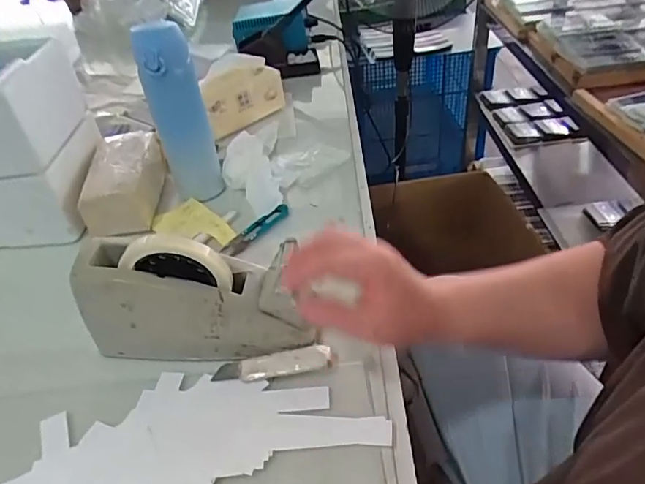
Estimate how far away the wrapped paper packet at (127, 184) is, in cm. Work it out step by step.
Opposite edges: (140, 130), (107, 236)
True span ≈ 14.6 cm
Apparent span = √((140 - 107)² + (236 - 130)²) = 111 px
Focal length ≈ 500 px
Depth = focal length × true span / apparent span = 500 × 14.6 / 111 = 65.8 cm
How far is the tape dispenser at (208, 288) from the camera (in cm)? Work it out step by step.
Opposite edges: (74, 299), (292, 300)
True span ≈ 20.0 cm
Apparent span = √((292 - 74)² + (300 - 299)²) = 218 px
Depth = focal length × true span / apparent span = 500 × 20.0 / 218 = 45.9 cm
